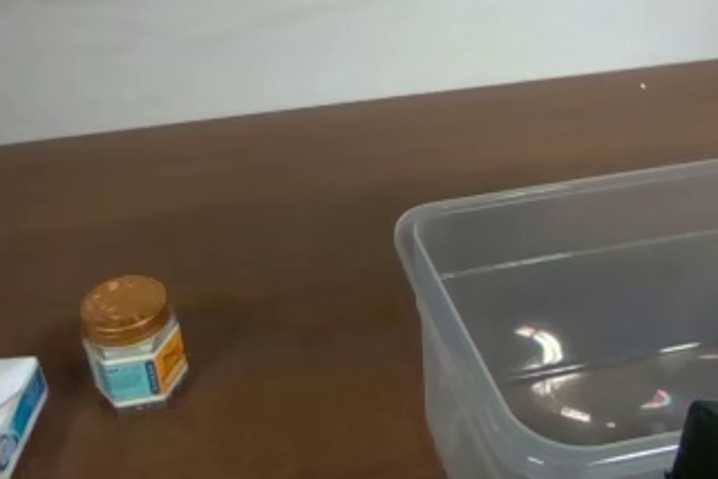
### width of the jar (mm)?
40 mm

### What's the overall length of the jar (mm)?
60 mm

### Depth reading at the box @ (634, 294) (mm)?
322 mm

### What is the distance between the camera and the jar (mm)?
317 mm

